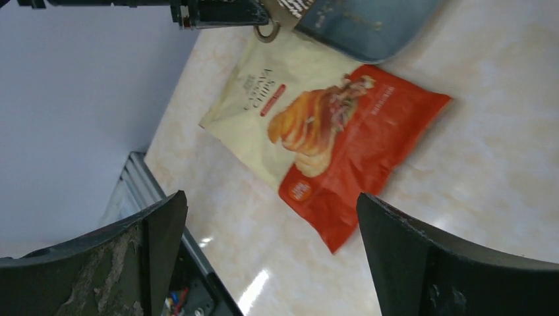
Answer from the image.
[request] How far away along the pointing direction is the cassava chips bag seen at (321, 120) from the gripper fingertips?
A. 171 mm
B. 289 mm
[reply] A
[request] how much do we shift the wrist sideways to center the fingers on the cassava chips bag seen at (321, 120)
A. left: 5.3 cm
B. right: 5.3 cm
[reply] B
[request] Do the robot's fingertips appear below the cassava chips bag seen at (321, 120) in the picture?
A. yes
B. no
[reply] A
